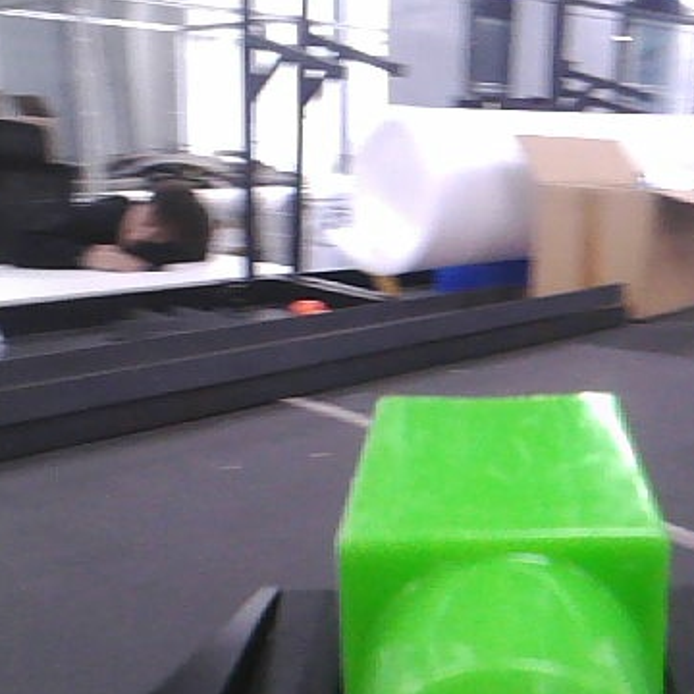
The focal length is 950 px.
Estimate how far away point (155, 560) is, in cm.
79.9
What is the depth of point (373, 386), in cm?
135.6
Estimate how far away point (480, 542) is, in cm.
9.5
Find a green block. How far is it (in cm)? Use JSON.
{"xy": [504, 500], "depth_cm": 10.2}
